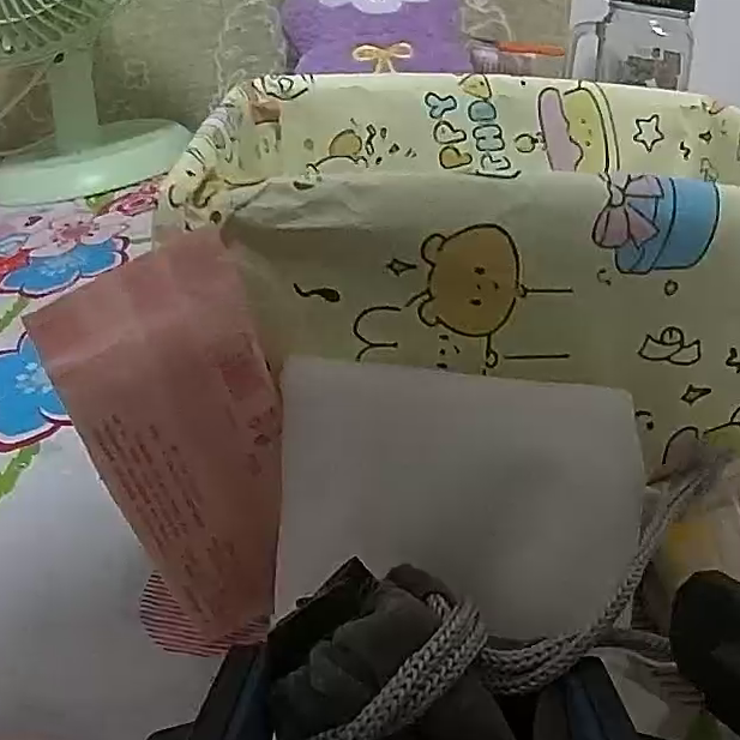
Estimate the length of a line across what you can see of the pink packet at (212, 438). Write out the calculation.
True size ≈ 3.7 cm
Opposite edges: (108, 491), (283, 403)
Size in the image = √((283 − 108)² + (491 − 403)²) = 196 px
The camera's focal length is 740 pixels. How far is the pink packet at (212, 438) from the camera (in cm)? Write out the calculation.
Depth = focal length × true size / size in the image = 740 × 3.7 / 196 = 14.0 cm
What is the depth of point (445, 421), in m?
0.138
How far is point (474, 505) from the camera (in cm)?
13.2
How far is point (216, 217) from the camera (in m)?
0.125
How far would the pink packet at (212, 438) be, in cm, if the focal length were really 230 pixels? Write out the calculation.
Depth = focal length × true size / size in the image = 230 × 3.7 / 196 = 4.3 cm
